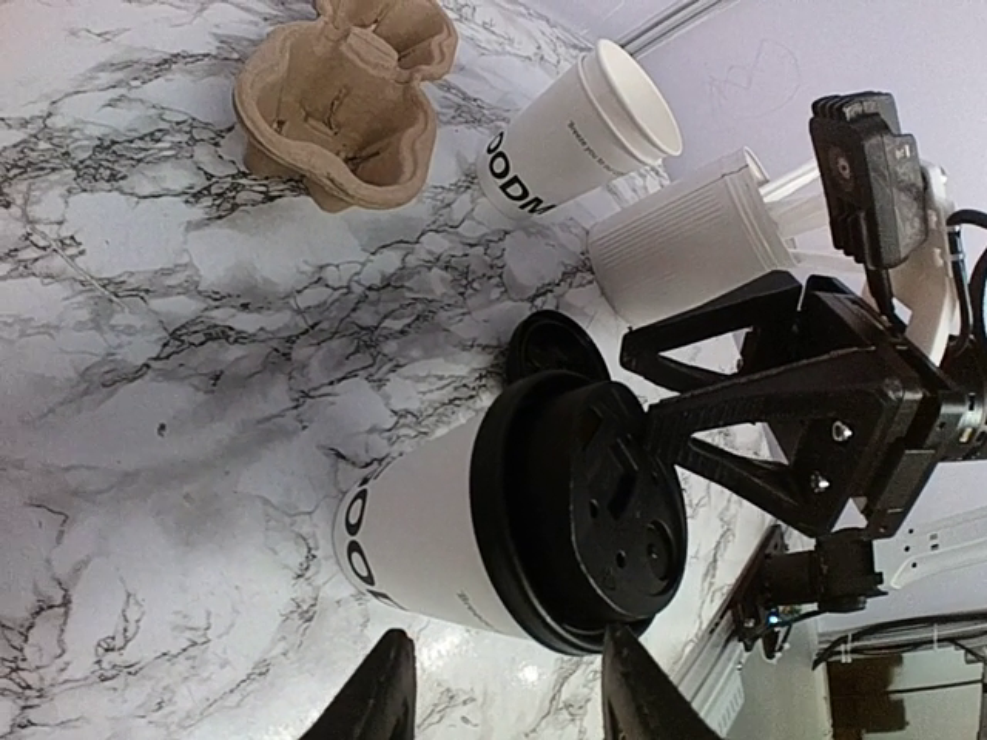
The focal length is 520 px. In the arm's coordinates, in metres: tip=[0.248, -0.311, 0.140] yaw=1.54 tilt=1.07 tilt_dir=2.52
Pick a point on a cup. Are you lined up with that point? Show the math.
Cup: at (602, 124)
Spot straight below the gripper: (273, 607)
Gap right in the image: about 0.108 m
Gap up in the image: about 0.254 m
Image right, in the arm's axes = (cos(yaw), sin(yaw)) = (cos(1.54), sin(1.54)) = (0.031, 1.000)
Image up, in the arm's axes = (-sin(yaw), cos(yaw)) = (-1.000, 0.031)
Move = gap right * image right + gap up * image up = 0.108 * (0.031, 1.000) + 0.254 * (-1.000, 0.031) = (-0.251, 0.116) m
Goal = tip + move = (0.248, -0.311) + (-0.251, 0.116) = (-0.003, -0.195) m
Length of the move = sqrt((-0.251)^2 + 0.116^2) = 0.277 m
Lined up (within 0.02 m)? 0.277 >= 0.02, so no
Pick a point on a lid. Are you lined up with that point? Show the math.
Lid: at (549, 339)
Spot straight below the gripper: (273, 607)
Gap right in the image: about 0.162 m
Gap up in the image: about 0.166 m
Image right, in the arm's axes = (cos(yaw), sin(yaw)) = (cos(1.54), sin(1.54)) = (0.031, 1.000)
Image up, in the arm's axes = (-sin(yaw), cos(yaw)) = (-1.000, 0.031)
Move = gap right * image right + gap up * image up = 0.162 * (0.031, 1.000) + 0.166 * (-1.000, 0.031) = (-0.161, 0.167) m
Goal = tip + move = (0.248, -0.311) + (-0.161, 0.167) = (0.087, -0.144) m
Length of the move = sqrt((-0.161)^2 + 0.167^2) = 0.232 m
Lined up (within 0.02 m)? 0.232 >= 0.02, so no
